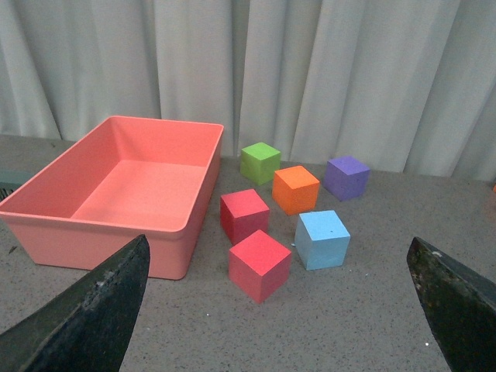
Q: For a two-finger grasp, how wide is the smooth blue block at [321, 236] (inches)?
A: About 3.4 in
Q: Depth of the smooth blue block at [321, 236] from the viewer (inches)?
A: About 16.9 in
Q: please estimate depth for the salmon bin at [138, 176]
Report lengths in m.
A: About 0.639 m
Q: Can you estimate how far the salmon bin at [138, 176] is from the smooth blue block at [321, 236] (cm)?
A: About 40.0 cm
